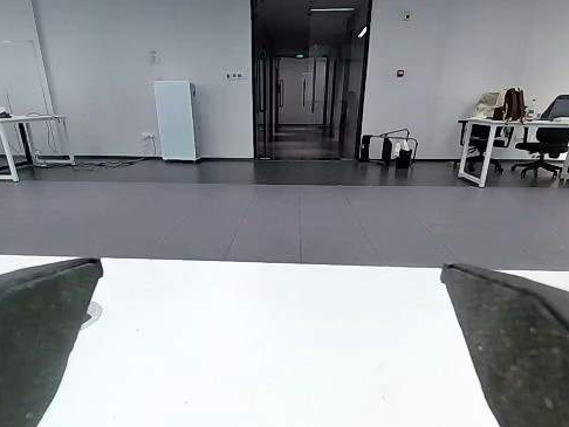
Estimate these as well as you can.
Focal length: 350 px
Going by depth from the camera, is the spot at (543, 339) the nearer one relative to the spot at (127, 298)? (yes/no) Yes
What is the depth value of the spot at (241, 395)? 0.230 m
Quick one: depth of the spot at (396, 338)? 0.293 m
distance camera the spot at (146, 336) 0.290 m
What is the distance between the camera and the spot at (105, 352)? 0.270 m
